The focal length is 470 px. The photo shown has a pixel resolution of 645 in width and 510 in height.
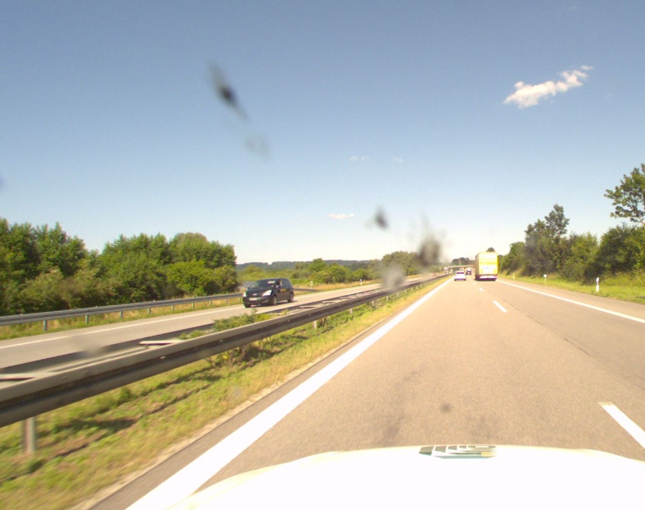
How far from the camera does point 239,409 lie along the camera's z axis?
5.87m

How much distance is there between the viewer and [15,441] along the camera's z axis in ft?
18.0

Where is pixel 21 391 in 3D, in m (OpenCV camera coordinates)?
(-2.17, 1.04, 4.33)

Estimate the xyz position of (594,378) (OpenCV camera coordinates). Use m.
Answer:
(3.71, 1.68, 5.70)

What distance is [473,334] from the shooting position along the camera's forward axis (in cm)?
1076

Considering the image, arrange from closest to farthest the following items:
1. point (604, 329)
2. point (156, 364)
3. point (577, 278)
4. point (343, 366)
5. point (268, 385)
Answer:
1. point (156, 364)
2. point (268, 385)
3. point (343, 366)
4. point (604, 329)
5. point (577, 278)

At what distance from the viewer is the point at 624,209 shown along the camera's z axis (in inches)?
1174

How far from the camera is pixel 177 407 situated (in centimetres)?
609

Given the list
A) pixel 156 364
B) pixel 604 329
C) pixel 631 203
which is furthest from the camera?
pixel 631 203

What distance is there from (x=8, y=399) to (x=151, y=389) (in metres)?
3.12

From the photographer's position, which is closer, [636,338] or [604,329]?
[636,338]

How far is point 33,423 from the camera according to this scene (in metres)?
4.86

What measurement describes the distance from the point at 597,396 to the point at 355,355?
4.62 m

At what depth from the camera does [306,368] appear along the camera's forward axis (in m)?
7.95

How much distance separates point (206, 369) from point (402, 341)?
3949mm

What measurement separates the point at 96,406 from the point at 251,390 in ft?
5.54

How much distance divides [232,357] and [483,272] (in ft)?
189

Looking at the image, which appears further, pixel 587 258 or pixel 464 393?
pixel 587 258

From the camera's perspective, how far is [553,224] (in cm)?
5400

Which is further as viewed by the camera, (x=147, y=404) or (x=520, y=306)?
(x=520, y=306)

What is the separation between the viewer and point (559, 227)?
2096 inches

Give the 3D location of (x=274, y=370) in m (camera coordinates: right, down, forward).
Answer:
(-0.65, 1.79, 7.81)

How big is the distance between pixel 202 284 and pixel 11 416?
153ft
